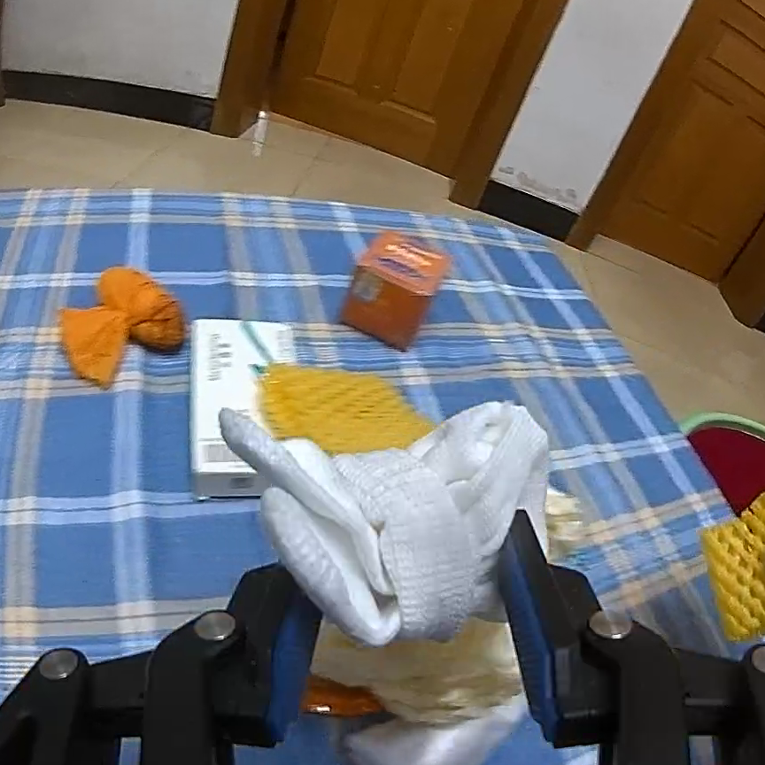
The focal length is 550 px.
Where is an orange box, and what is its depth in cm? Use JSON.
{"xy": [399, 271], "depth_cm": 29.0}
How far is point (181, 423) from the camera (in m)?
0.230
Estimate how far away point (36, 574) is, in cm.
15.9
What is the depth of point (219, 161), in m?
1.539
